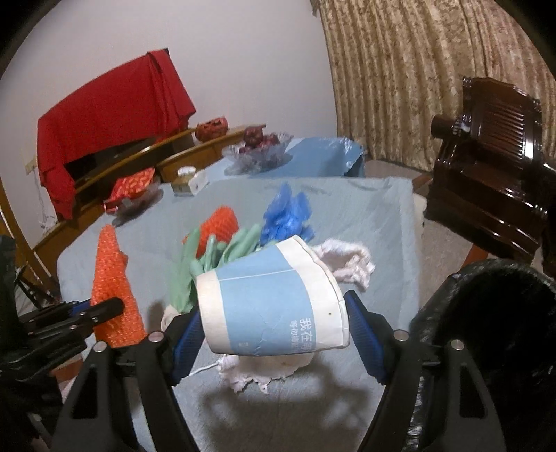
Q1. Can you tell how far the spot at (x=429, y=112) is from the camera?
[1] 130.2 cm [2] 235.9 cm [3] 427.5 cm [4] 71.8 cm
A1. 1

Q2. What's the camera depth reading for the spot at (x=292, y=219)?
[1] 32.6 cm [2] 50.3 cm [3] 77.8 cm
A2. 1

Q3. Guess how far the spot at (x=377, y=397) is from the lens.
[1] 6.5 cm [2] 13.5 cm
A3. 2

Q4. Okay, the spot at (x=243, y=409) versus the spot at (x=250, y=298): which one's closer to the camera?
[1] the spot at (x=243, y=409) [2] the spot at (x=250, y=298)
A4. 2

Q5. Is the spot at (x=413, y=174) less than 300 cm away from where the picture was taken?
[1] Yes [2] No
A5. 1

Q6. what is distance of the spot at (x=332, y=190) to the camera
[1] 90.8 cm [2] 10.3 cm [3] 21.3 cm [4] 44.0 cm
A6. 4

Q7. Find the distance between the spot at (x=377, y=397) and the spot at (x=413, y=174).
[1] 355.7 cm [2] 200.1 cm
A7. 2

